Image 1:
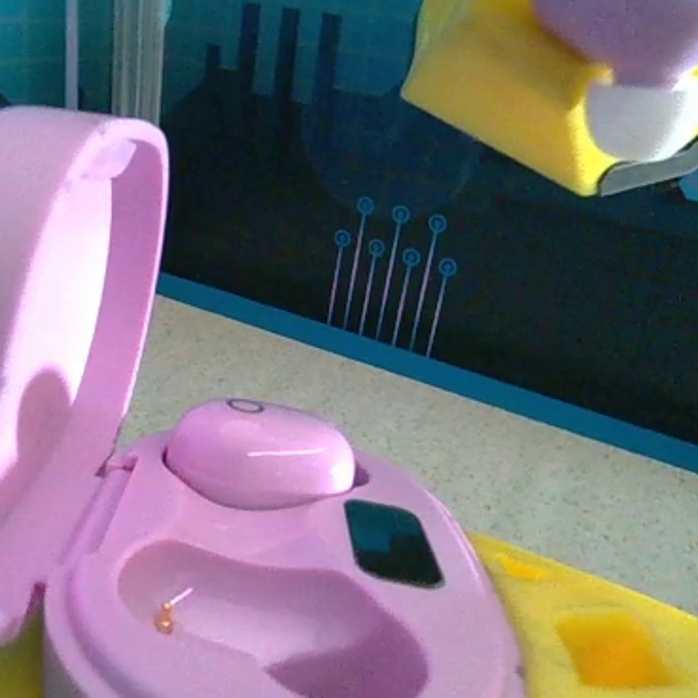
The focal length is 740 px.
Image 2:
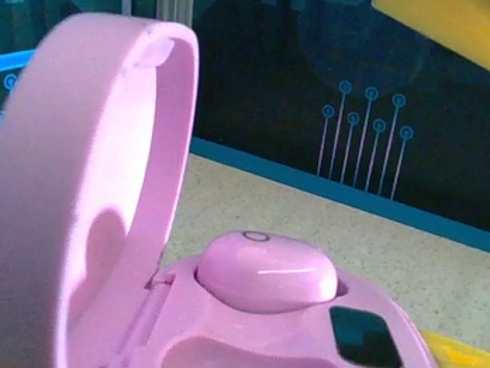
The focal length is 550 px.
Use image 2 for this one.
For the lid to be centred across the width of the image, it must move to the right.
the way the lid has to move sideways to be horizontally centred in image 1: right.
